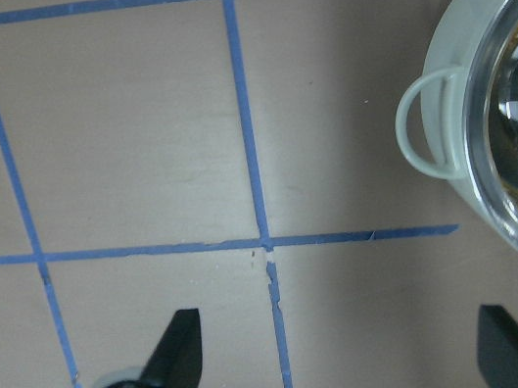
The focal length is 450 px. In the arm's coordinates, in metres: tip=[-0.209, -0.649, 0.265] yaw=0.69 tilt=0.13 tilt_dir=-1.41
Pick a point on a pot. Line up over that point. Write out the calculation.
Pot: pixel (477, 122)
Going straight down, the gripper lands at: (334, 150)
Gap right in the image ≈ 0.086 m
Gap up in the image ≈ 0.047 m
Image right, in the arm's axes = (cos(yaw), sin(yaw)) = (cos(0.69), sin(0.69)) = (0.771, 0.637)
Image up, in the arm's axes = (-sin(yaw), cos(yaw)) = (-0.637, 0.771)
Move = gap right · image right + gap up · image up = 0.086 · (0.771, 0.637) + 0.047 · (-0.637, 0.771) = (0.036, 0.091) m
Goal = tip + move = (-0.209, -0.649) + (0.036, 0.091) = (-0.173, -0.558) m
Distance to move = √(0.036² + 0.091²) = 0.098 m
Already lined up (within 0.02 m)? 0.098 ≥ 0.02, so no
